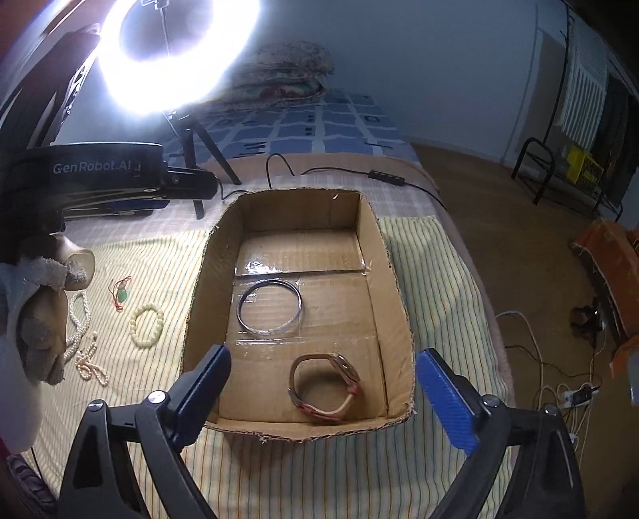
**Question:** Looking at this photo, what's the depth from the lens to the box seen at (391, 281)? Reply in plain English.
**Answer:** The depth is 0.214 metres.

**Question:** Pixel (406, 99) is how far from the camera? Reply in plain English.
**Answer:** 1.221 metres from the camera.

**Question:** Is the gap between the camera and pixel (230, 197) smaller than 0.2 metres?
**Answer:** No

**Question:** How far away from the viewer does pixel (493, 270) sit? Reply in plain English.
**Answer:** About 0.751 metres.

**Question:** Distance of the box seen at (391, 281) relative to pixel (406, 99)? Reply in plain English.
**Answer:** roughly 1.618 metres

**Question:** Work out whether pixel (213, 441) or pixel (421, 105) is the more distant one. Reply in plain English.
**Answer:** Pixel (421, 105), by depth.

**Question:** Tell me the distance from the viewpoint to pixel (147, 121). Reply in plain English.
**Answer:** The camera is 0.691 metres from pixel (147, 121).

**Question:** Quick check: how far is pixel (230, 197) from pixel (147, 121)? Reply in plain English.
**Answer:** Somewhere around 0.835 metres.

